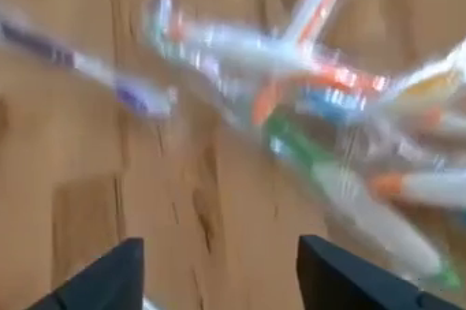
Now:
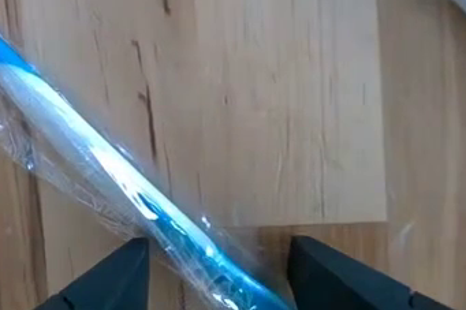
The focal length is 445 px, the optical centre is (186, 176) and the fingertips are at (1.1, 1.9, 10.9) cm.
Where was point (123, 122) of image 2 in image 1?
out of view
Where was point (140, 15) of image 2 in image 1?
[194, 255]
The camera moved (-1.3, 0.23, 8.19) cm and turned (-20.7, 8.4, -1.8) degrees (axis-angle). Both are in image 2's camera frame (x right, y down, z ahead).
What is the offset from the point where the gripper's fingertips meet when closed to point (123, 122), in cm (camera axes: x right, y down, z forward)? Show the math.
Match in image 1: out of view, so can't triangulate
Estimated depth ~ 10.7 cm
Right of the camera = (x - centre x) * depth / focal length = (123 - 186) * 10.7 / 445 = -1.5 cm
Down from the camera = (y - centre y) * depth / focal length = (122 - 176) * 10.7 / 445 = -1.3 cm
Offset = (right, down, depth) - fingertips = (-1.5, -1.3, 10.7) - (1.1, 1.9, 10.9) = (-2.6, -3.2, -0.2) cm
Between the fingers? no
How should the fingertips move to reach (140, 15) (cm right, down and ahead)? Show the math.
Match in image 1: (194, 255)
Lens distortion: small
Without the rotation = (194, 255) rotated by (20.7, -8.4, 1.8) degrees = (128, 91)
Disparity in y = 91 - 15 = 76 px
Pixels from centre = 91 - 176 = -85 px
Depth = (focal length * move down - pixels from centre * move ahead) / disparity = (445 * 0.23 - (-85) * 8.19) / 76 = (102.35 - (-696.15)) / 76 = 798.5 / 76 = 10.5 cm
Right of the camera = (x - centre x) * depth / focal length = (140 - 186) * 10.5 / 445 = -1.1 cm
Down from the camera = (y - centre y) * depth / focal length = (15 - 176) * 10.5 / 445 = -3.8 cm
Offset = (right, down, depth) - fingertips = (-1.1, -3.8, 10.5) - (1.1, 1.9, 10.9) = (-2.2, -5.7, -0.4) cm
Between the fingers? no
